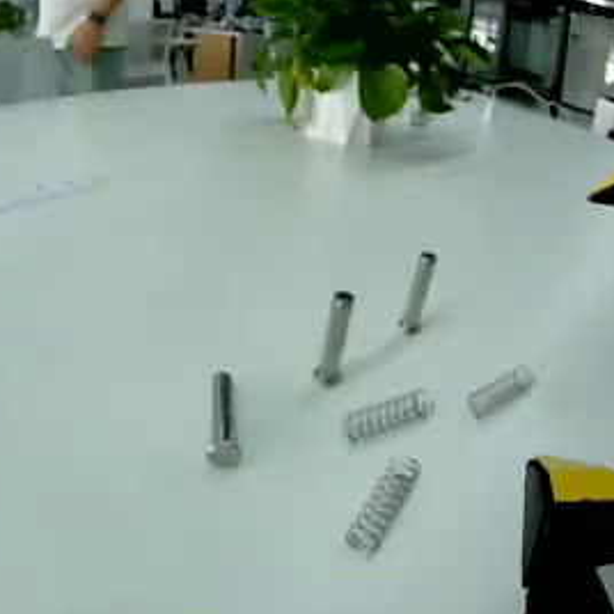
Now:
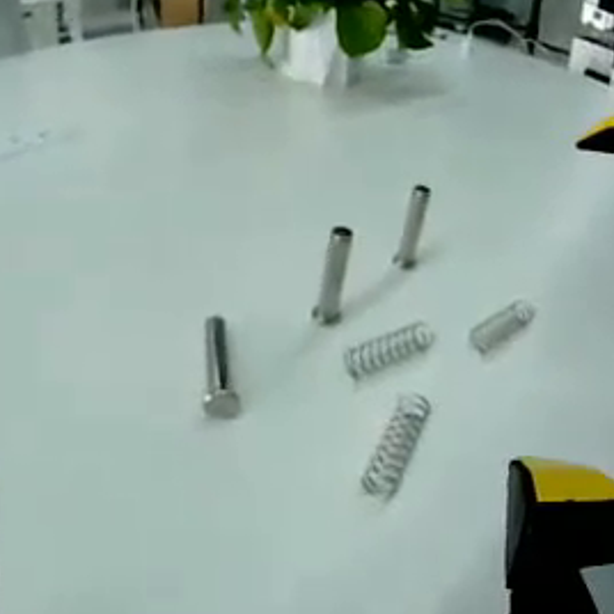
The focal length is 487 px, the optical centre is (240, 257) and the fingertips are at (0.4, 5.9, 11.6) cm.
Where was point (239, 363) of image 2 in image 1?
[243, 418]
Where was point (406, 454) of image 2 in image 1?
[392, 513]
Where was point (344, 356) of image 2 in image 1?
[343, 420]
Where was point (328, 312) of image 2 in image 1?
[329, 373]
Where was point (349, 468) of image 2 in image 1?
[337, 524]
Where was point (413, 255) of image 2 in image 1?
[417, 320]
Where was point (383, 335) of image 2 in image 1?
[383, 402]
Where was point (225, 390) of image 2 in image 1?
[228, 442]
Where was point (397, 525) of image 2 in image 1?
[382, 584]
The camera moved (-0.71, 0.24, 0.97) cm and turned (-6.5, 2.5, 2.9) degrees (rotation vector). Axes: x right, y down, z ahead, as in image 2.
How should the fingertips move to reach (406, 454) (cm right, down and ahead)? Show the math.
Same point in image 1: (392, 513)
Lens distortion: too large to triangulate
Estimated depth: about 19.7 cm
Right of the camera: about 7.5 cm
Down from the camera: about 8.9 cm
Offset = (right, down, depth) - fingertips = (7.5, 8.9, 19.7) - (0.4, 5.9, 11.6) = (7.1, 3.0, 8.1) cm
Would the fingertips close on that exact spot? no
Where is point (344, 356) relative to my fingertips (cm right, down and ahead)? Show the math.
Same point in image 1: (343, 420)
Lens distortion: too large to triangulate
Estimated depth: about 24.0 cm
Right of the camera: about 5.3 cm
Down from the camera: about 5.0 cm
Offset = (right, down, depth) - fingertips = (5.3, 5.0, 24.0) - (0.4, 5.9, 11.6) = (4.9, -0.9, 12.4) cm
Would the fingertips close on that exact spot? no
